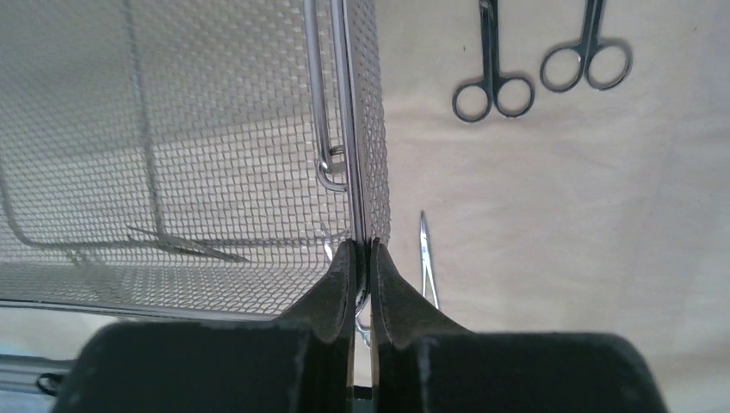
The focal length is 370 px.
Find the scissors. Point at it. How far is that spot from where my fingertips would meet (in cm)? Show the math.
Where the fingertips would meet: at (364, 248), depth ≈ 14.9 cm
Scissors: at (589, 46), depth ≈ 22.4 cm
Forward = object depth - fingertip depth = 22.4 - 14.9 = 7.5 cm
Right of the fingertips ≈ 13.6 cm
Down from the fingertips ≈ -11.4 cm
Straight-line distance = √(forward² + right² + down²) = √(7.5² + 13.6² + (-11.4)²) = 19.3 cm
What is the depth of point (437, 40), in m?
0.237
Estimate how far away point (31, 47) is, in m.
0.288
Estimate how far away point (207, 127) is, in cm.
29.5
